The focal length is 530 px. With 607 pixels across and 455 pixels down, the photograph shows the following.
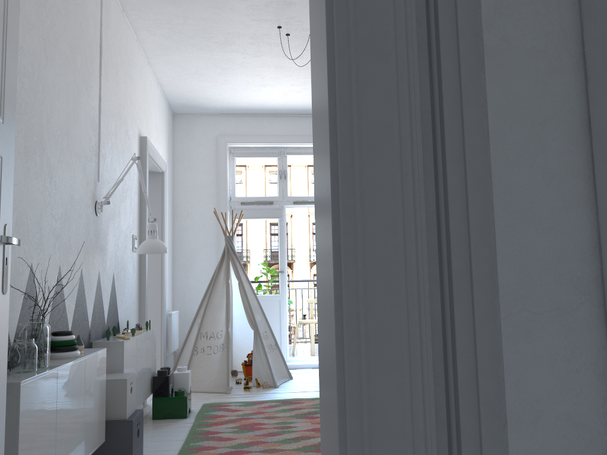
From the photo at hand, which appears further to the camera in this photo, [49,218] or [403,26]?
[49,218]

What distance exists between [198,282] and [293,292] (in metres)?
22.6

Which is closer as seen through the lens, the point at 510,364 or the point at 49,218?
the point at 510,364

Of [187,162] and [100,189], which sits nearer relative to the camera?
[100,189]

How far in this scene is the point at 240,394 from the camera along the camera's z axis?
452 cm

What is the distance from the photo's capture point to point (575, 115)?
0.69m

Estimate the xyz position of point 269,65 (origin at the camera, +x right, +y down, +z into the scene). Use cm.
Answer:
(-31, -152, 479)

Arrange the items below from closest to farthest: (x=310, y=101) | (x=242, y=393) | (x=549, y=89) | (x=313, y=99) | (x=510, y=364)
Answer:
(x=510, y=364) < (x=549, y=89) < (x=313, y=99) < (x=242, y=393) < (x=310, y=101)

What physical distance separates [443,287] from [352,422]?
208 mm

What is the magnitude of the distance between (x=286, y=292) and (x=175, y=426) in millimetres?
2751

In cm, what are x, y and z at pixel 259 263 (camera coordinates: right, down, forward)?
(-50, 37, 608)

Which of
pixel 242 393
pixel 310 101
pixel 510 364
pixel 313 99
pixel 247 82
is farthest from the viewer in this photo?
pixel 310 101

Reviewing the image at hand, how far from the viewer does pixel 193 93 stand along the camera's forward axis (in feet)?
17.9

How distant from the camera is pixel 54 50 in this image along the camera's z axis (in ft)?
8.13

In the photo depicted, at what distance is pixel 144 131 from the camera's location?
4469 millimetres

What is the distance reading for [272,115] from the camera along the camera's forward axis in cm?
613

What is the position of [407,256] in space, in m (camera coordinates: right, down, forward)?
(0.13, 0.03, 0.66)

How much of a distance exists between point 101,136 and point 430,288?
296 centimetres

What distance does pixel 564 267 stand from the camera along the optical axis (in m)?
0.66

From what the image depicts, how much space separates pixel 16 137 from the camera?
6.80ft

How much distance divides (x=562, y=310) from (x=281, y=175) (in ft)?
18.3

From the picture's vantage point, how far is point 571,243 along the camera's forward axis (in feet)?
2.19

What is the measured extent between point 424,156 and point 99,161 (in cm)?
282
